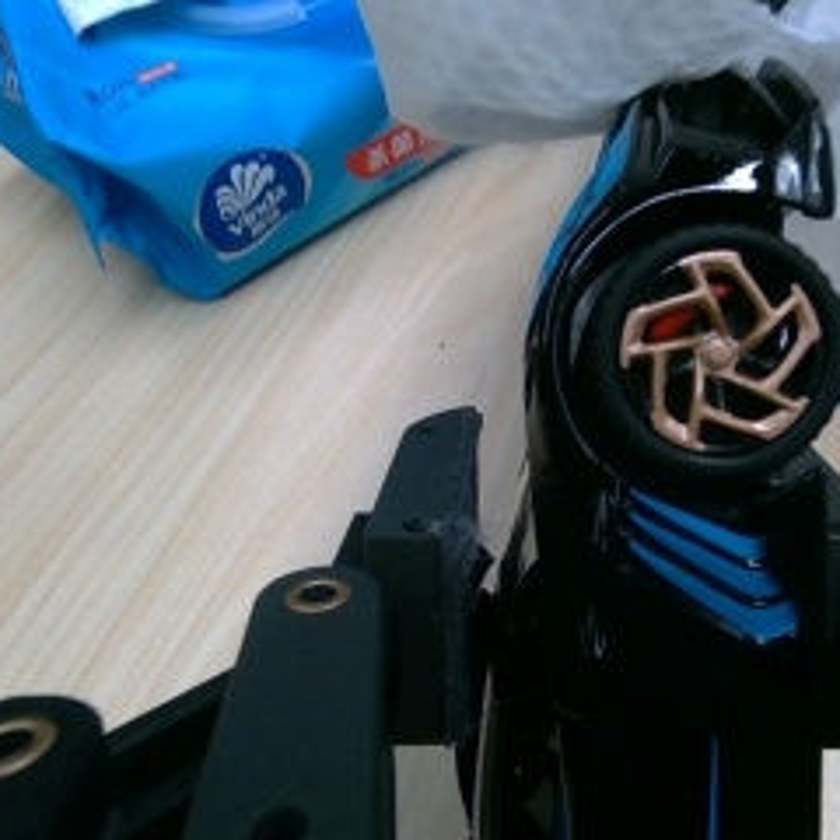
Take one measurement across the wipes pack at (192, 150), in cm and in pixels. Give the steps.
Physical span ≈ 14.1 cm
Edge pixels: (5, 150), (453, 150)
Span in the image = 453 - 5 = 448 px
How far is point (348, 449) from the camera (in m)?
0.202
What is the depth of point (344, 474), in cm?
19.7
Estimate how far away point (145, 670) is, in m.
0.171
